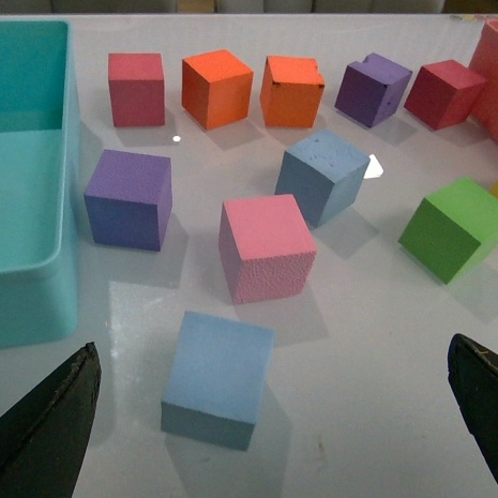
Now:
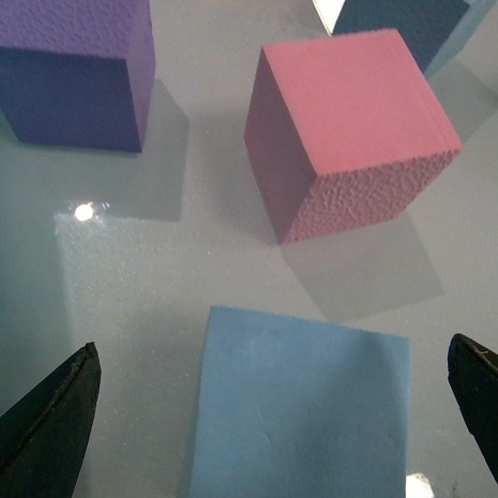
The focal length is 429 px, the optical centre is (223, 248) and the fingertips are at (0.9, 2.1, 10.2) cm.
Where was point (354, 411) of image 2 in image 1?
[244, 356]
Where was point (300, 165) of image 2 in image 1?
[236, 256]
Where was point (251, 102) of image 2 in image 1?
[220, 227]
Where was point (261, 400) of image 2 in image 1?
[203, 348]
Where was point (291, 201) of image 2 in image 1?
[235, 276]
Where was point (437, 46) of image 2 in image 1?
[325, 202]
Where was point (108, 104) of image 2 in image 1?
[146, 226]
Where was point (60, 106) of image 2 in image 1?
[121, 225]
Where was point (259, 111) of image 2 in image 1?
[223, 232]
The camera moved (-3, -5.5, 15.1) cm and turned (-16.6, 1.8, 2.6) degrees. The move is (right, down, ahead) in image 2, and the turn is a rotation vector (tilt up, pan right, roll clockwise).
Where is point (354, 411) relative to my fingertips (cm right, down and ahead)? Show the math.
Match in image 1: (244, 356)
Lens distortion: small
Without the rotation = (244, 356) rotated by (16.6, -1.8, -2.6) degrees = (232, 229)
Disparity in y = 229 - 411 = -182 px
Pixels from centre = 229 - 248 = -19 px
Depth = (focal length * move down - pixels from centre * move ahead) / disparity = (429 * (-5.5) - (-19) * 15.1) / (-182) = (-2359.5 - (-286.9)) / (-182) = -2072.6 / (-182) = 11.4 cm
Right of the camera = (x - centre x) * depth / focal length = (354 - 223) * 11.4 / 429 = 3.5 cm
Down from the camera = (y - centre y) * depth / focal length = (411 - 248) * 11.4 / 429 = 4.3 cm
Offset = (right, down, depth) - fingertips = (3.5, 4.3, 11.4) - (0.9, 2.1, 10.2) = (2.6, 2.2, 1.2) cm
Between the fingers? no
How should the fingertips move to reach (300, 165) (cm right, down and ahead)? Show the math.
Match in image 1: (236, 256)
Lens distortion: small
Without the rotation = (236, 256) rotated by (16.6, -1.8, -2.6) degrees = (220, 129)
Disparity in x = 220 - 300 = -80 px
Pixels from centre = 220 - 223 = -3 px
Depth = (focal length * move right - pixels from centre * move ahead) / disparity = (429 * (-3) - (-3) * 15.1) / (-80) = (-1287 - (-45.3)) / (-80) = -1241.7 / (-80) = 15.5 cm
Right of the camera = (x - centre x) * depth / focal length = (300 - 223) * 15.5 / 429 = 2.8 cm
Down from the camera = (y - centre y) * depth / focal length = (165 - 248) * 15.5 / 429 = -3.0 cm
Offset = (right, down, depth) - fingertips = (2.8, -3.0, 15.5) - (0.9, 2.1, 10.2) = (1.9, -5.1, 5.3) cm
Between the fingers? no
